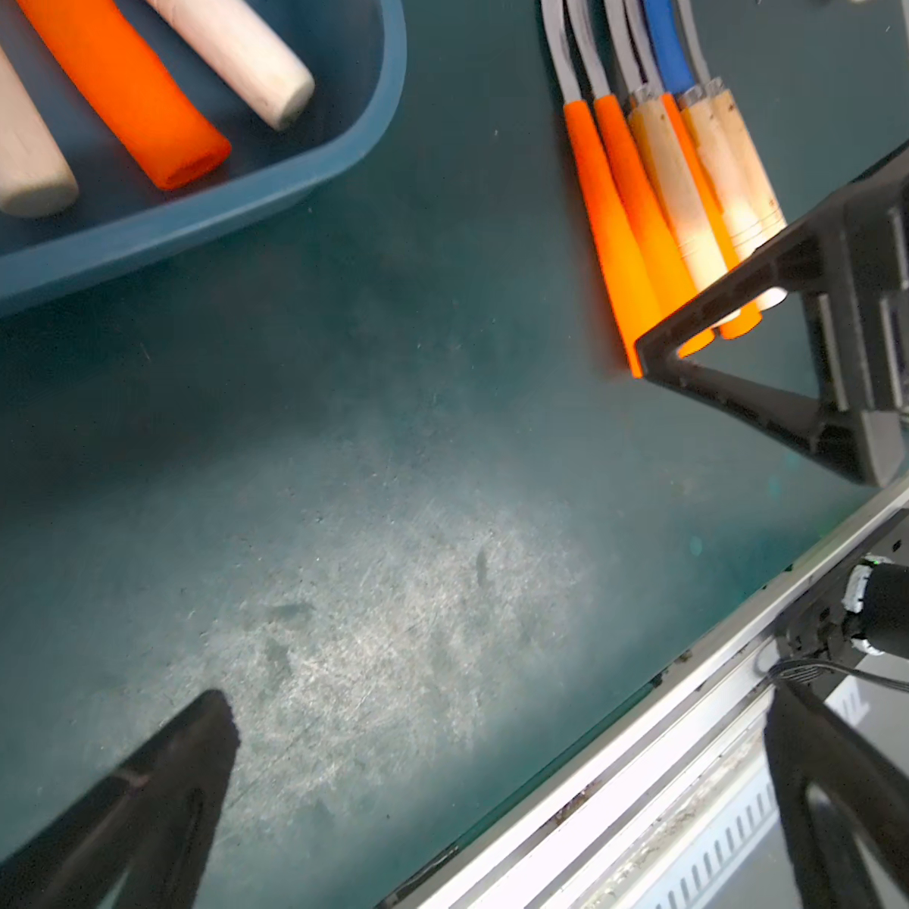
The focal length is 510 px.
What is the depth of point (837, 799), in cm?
7.3
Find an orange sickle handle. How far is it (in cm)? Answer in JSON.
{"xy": [107, 58], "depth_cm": 17.1}
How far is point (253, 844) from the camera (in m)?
0.207
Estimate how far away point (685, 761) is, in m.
0.320
